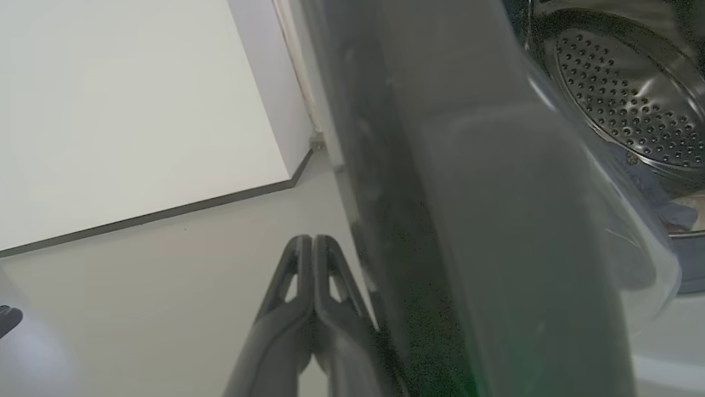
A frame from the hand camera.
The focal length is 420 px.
- farther of the spot at pixel (191,36) and the spot at pixel (205,281): the spot at pixel (191,36)
- depth of the spot at pixel (673,395): 38cm
- the spot at pixel (63,26) z distance from camera: 169cm
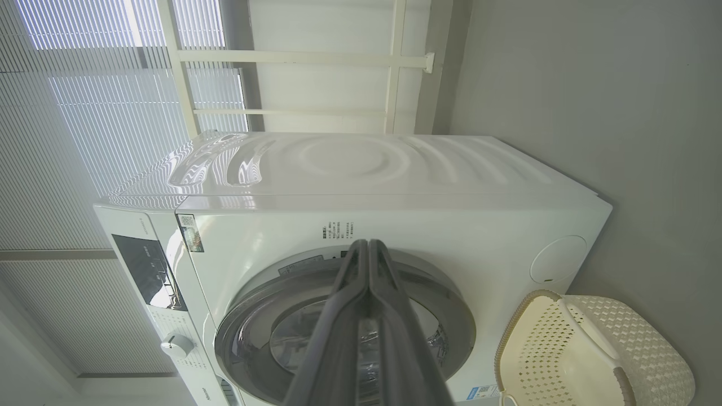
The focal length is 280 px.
- farther of the spot at pixel (347,33) and the spot at pixel (403,249): the spot at pixel (347,33)
- depth of the spot at pixel (615,207): 47cm
- the spot at pixel (232,334) z distance from camera: 46cm
